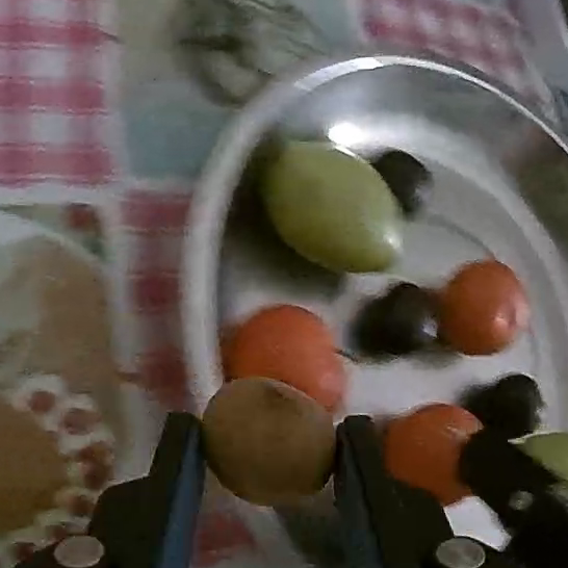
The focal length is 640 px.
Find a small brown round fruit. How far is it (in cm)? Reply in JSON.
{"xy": [269, 443], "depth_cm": 10.7}
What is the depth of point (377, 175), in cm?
21.8
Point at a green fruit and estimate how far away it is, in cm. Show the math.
Position in the image: (333, 209)
Edge pixels: (264, 174), (401, 242)
Apparent span = sqrt((401 - 264)**2 + (242 - 174)**2) = 153 px
Actual span ~ 5.3 cm
Depth = focal length * actual span / apparent span = 640 * 5.3 / 153 = 22.2 cm
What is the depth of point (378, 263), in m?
0.22
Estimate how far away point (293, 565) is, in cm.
16.1
